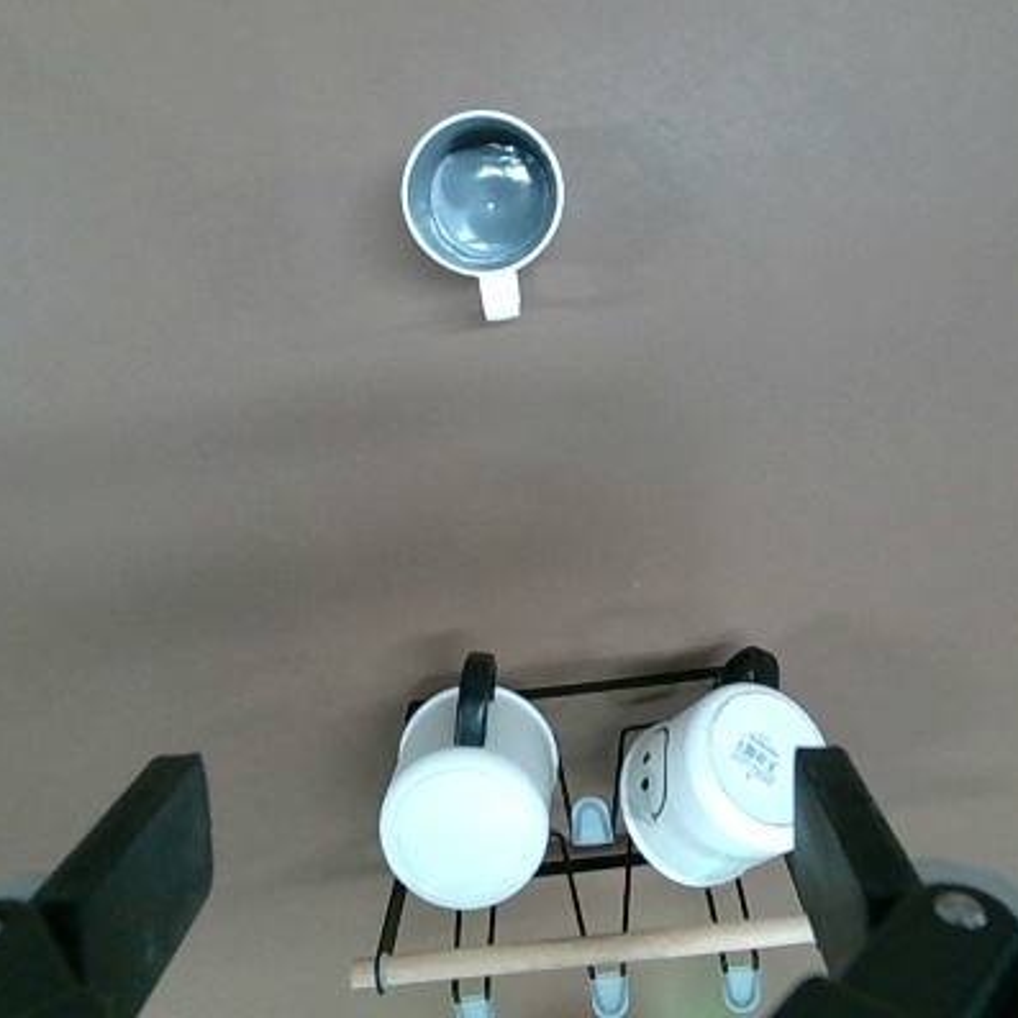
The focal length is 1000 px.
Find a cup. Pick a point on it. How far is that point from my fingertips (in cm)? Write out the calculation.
Where the fingertips would meet: pixel (502, 767), depth ≈ 16.4 cm
Cup: pixel (467, 798), depth ≈ 49.9 cm
Ahead = object depth − fingertip depth = 49.9 − 16.4 = 33.5 cm
Right of the fingertips ≈ -4.0 cm
Down from the fingertips ≈ 13.8 cm
Straight-line distance = √(ahead² + right² + down²) = √(33.5² + (-4.0)² + 13.8²) = 36.5 cm
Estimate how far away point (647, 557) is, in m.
0.642
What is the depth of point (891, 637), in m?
0.653
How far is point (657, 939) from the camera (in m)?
0.491
